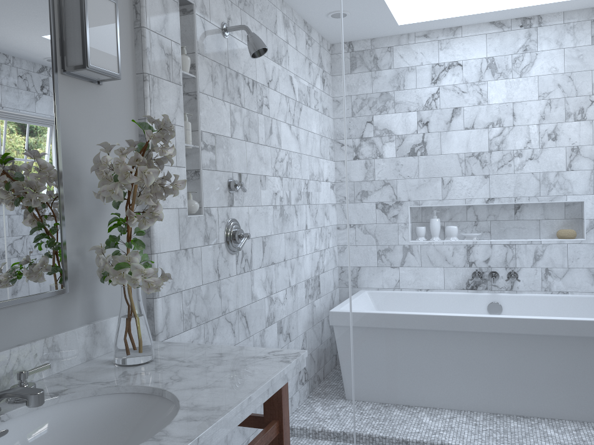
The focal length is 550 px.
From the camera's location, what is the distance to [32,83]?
150 cm

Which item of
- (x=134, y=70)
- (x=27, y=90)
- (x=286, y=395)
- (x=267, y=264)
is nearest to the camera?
(x=27, y=90)

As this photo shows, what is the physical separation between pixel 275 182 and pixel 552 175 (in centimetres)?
277

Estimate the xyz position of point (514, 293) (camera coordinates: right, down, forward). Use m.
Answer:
(2.05, 0.67, 5.24)

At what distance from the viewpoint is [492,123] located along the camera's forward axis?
5936mm

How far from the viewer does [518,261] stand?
17.5ft

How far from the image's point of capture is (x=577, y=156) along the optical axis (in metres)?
5.55

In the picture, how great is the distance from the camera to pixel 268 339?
15.9 feet

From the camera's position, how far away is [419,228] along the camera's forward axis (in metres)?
5.83

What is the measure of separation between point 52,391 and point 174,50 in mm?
4790

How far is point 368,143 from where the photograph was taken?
638 centimetres

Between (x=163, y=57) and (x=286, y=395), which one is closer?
(x=286, y=395)

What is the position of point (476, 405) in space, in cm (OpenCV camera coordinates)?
(142, 145, 438)

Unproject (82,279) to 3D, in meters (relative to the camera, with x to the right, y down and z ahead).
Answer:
(-0.66, 0.18, 1.70)

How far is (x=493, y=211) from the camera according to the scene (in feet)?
18.7

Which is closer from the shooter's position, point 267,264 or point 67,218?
point 67,218

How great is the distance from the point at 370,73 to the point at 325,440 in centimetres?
421

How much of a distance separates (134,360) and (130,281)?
10.2 inches

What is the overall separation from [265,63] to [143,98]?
13.9 feet

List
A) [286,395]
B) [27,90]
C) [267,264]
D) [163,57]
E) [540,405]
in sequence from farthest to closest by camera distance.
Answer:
[163,57], [267,264], [540,405], [286,395], [27,90]

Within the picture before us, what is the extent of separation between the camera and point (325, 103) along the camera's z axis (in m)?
6.58

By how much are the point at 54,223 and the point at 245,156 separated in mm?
3970

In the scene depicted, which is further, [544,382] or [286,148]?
[286,148]
